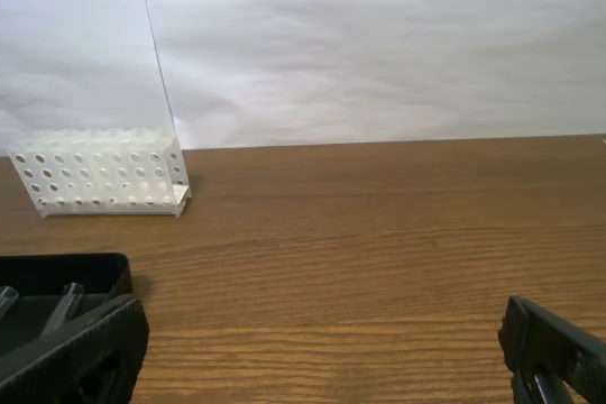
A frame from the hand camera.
For the translucent plastic rack located at <111, 172>, the width is 10 cm.
Between the translucent plastic rack located at <111, 172> and the test tube located at <73, 291>, the one that comes first in depth is the test tube.
The distance of the translucent plastic rack located at <111, 172> from the test tube located at <73, 291> is about 15 cm.
